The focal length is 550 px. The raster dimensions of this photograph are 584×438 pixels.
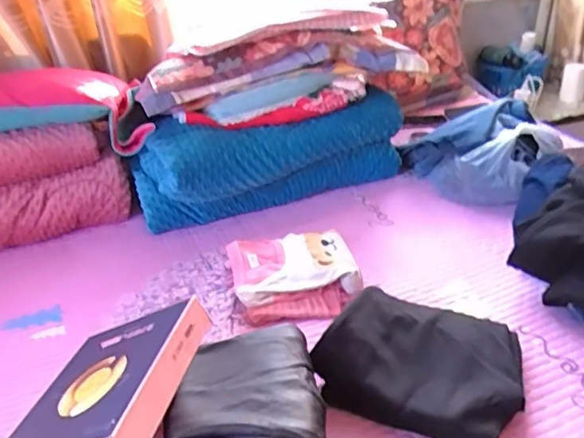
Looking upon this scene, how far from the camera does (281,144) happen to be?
1.258 meters

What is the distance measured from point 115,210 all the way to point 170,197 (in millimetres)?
197

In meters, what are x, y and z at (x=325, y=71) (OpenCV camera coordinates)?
(0.080, -0.355, 1.320)

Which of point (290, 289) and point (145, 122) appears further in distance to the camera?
point (145, 122)

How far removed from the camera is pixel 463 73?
1.819 metres

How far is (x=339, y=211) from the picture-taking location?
130.1cm

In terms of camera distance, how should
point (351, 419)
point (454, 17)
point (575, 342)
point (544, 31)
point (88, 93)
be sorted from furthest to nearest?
point (544, 31) > point (454, 17) > point (88, 93) > point (575, 342) > point (351, 419)

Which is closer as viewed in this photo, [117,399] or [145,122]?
[117,399]

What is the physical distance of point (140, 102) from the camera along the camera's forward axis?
1.204 m

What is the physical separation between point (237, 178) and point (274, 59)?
31.3cm

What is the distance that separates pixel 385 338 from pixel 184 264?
493 mm

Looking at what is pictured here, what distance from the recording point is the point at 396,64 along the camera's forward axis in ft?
4.396

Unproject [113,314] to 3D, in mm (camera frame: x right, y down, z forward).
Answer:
(-336, 180, 1015)

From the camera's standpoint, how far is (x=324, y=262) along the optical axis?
3.409 ft

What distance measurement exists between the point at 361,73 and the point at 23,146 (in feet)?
2.581

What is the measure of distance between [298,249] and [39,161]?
620 mm

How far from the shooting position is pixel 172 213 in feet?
4.106

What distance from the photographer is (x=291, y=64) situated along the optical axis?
127.9cm

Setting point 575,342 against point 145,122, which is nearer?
point 575,342

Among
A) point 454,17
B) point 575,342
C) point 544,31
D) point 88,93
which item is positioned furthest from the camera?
point 544,31

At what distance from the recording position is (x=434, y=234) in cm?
120.1

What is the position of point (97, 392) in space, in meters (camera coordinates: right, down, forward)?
(-0.258, 0.231, 0.714)

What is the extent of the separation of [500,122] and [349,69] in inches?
14.52
